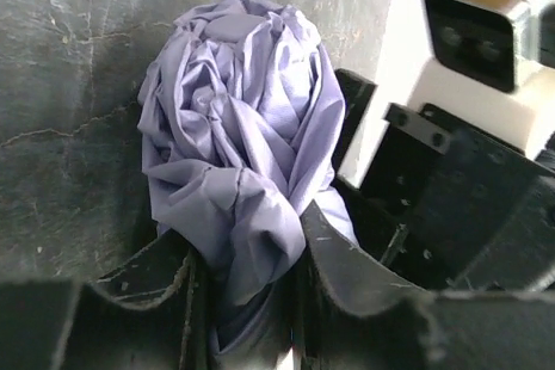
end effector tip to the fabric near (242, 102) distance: 0.043 m.
